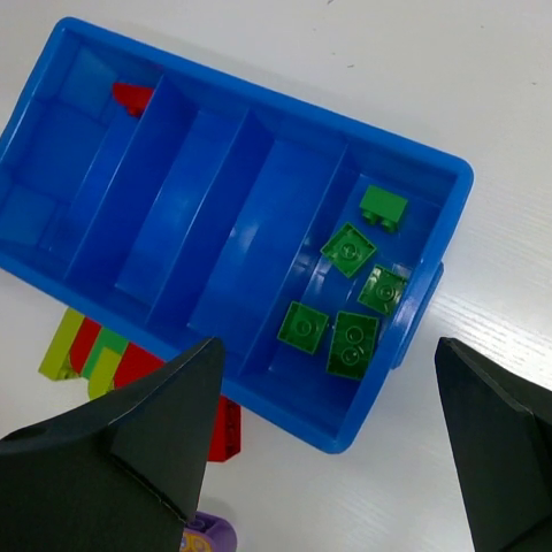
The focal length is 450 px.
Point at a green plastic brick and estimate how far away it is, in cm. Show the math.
Location: (304, 324)
Edge pixels: (295, 346), (311, 308)
Size in the image = √((311 - 295)² + (346 - 308)²) = 41 px
Actual size ≈ 3.2 cm
Depth = focal length × actual size / size in the image = 450 × 3.2 / 41 = 35.1 cm
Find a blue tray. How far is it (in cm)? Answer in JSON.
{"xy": [176, 223], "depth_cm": 40.0}
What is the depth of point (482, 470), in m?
0.105
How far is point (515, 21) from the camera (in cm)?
36.6
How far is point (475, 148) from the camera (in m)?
0.360
